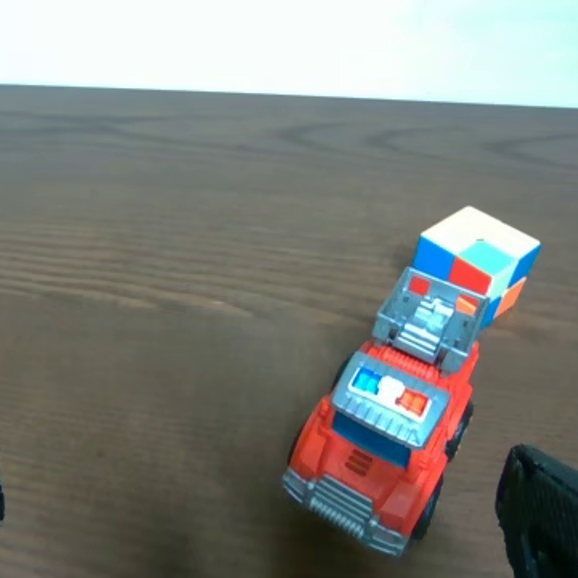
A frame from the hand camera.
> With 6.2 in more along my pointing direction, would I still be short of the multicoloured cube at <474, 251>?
Yep.
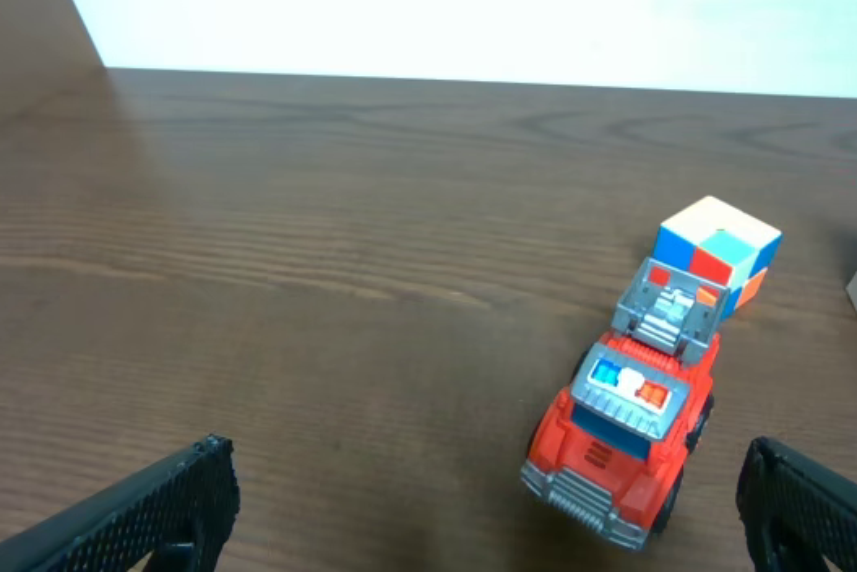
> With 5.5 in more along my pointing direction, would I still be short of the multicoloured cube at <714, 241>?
Yep.
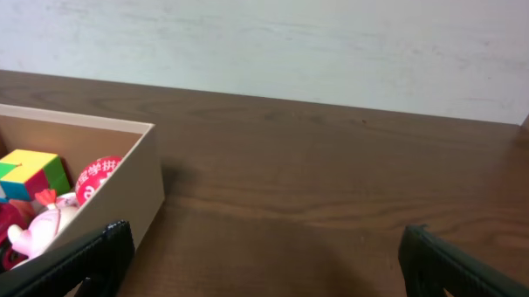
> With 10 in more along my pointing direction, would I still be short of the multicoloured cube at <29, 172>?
Nope.
